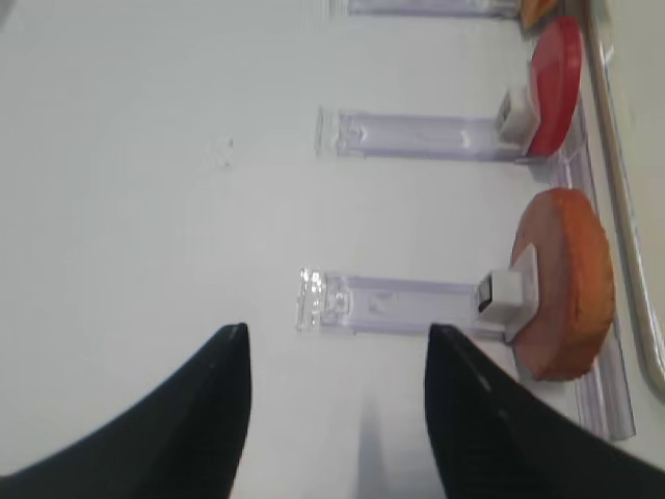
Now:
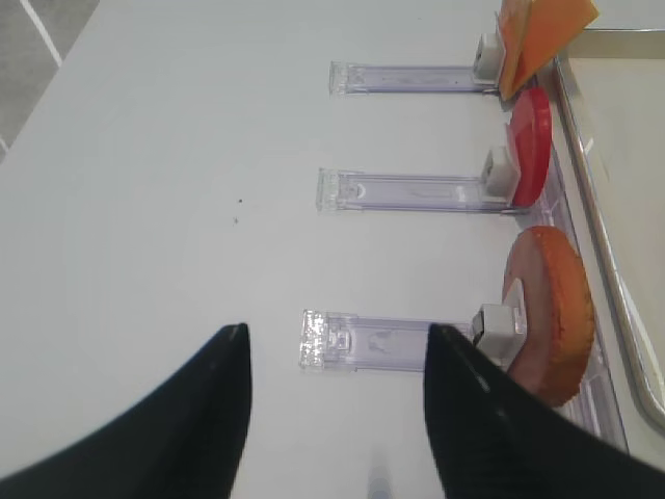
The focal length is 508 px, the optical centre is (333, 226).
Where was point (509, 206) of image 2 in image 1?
[524, 154]
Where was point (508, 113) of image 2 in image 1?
[529, 45]
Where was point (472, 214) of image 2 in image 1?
[483, 163]
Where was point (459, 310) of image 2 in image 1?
[466, 273]
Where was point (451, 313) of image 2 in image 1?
[457, 275]
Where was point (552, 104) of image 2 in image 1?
[580, 36]
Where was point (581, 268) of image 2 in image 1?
[605, 243]
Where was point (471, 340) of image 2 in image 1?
[476, 302]
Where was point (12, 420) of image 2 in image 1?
[0, 381]
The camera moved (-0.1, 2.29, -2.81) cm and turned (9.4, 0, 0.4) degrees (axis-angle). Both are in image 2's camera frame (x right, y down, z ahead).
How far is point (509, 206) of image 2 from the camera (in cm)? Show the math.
Match in image 1: (524, 154)
Lens distortion: small
With the camera's turn undone = (524, 154) rotated by (-9.4, 0, -0.4) degrees = (522, 237)
Parallax in y = 237 − 206 = 31 px
Pixels from centre = 237 − 226 = 11 px
Depth = (focal length × move down − pixels from centre × move ahead) ÷ parallax = (508 × 2.29 − 11 × (-2.81)) ÷ 31 = (1163.32 − (-30.91)) ÷ 31 = 1194.23 ÷ 31 = 38.5 cm
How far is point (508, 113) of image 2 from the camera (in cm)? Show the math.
Match in image 1: (529, 45)
Lens distortion: small
With the camera's turn undone = (529, 45) rotated by (-9.4, 0, -0.4) degrees = (520, 133)
Parallax in y = 133 − 113 = 20 px
Pixels from centre = 133 − 226 = -93 px
Depth = (focal length × move down − pixels from centre × move ahead) ÷ parallax = (508 × 2.29 − (-93) × (-2.81)) ÷ 20 = (1163.32 − 261.33) ÷ 20 = 901.99 ÷ 20 = 45.1 cm
